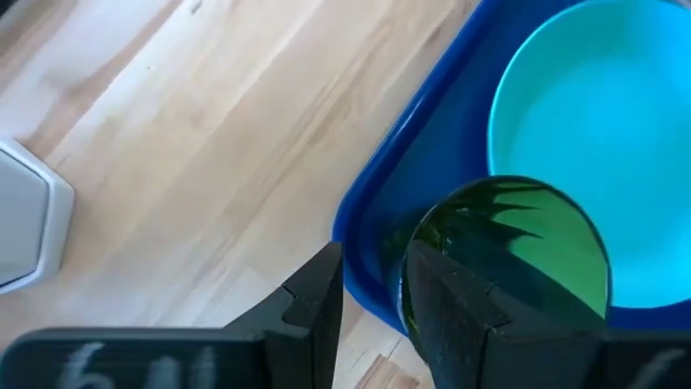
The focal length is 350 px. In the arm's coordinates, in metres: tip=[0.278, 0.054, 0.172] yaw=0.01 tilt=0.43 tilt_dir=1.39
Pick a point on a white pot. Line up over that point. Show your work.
White pot: pixel (23, 229)
Spot straight below the gripper: (342, 237)
Offset right in the image ≈ -0.216 m
Offset up in the image ≈ 0.008 m
Image right, in the arm's axes = (cos(yaw), sin(yaw)) = (cos(0.01), sin(0.01)) = (1.000, 0.010)
Image up, in the arm's axes = (-sin(yaw), cos(yaw)) = (-0.010, 1.000)
Move = offset right × image right + offset up × image up = -0.216 × (1.000, 0.010) + 0.008 × (-0.010, 1.000) = (-0.216, 0.006) m
Goal = tip + move = (0.278, 0.054) + (-0.216, 0.006) = (0.062, 0.060) m
Distance to move = √((-0.216)² + 0.006²) = 0.216 m
Lined up before the move (within 0.02 m)? 0.216 ≥ 0.02, so no
